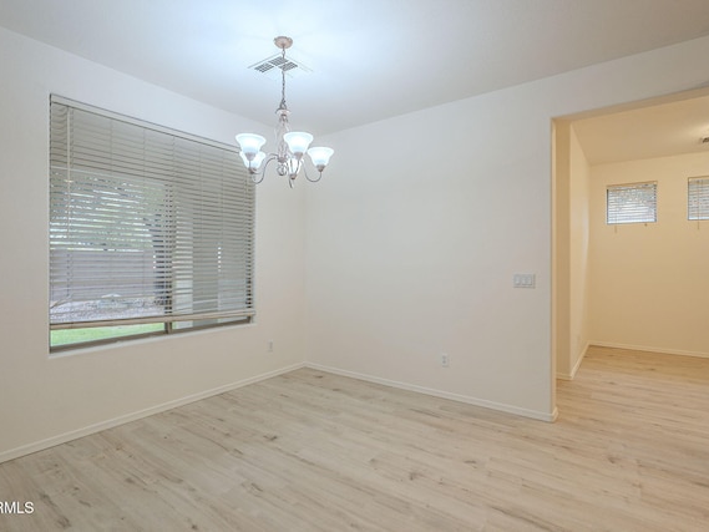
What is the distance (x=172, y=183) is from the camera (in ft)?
11.2

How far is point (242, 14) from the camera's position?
230cm

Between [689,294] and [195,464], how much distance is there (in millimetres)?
6727

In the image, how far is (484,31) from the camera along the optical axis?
254cm

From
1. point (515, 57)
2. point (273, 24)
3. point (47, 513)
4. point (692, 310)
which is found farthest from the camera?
point (692, 310)

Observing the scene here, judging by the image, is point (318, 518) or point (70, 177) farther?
point (70, 177)

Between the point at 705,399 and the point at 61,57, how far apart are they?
21.1ft

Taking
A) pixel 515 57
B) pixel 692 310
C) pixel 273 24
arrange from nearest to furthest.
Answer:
pixel 273 24 → pixel 515 57 → pixel 692 310

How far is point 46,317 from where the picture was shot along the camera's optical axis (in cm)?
261

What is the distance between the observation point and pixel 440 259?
3758 mm

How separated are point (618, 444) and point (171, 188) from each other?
4.26m

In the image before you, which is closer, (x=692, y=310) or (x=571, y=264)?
(x=571, y=264)

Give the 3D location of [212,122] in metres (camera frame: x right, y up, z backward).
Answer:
(-1.46, 1.47, -3.72)

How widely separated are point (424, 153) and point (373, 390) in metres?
2.55

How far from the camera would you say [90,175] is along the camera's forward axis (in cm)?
286

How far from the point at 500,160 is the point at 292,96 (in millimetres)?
2038

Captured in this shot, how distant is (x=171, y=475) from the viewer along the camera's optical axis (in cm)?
229

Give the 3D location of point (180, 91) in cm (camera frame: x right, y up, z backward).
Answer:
(-163, 162, -337)

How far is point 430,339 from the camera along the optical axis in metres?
3.82

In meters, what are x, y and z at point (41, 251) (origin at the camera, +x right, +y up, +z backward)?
(-2.27, 0.11, -2.58)

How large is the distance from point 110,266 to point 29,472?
1.49m

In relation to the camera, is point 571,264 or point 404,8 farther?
point 571,264

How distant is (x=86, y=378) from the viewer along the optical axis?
2.80 m
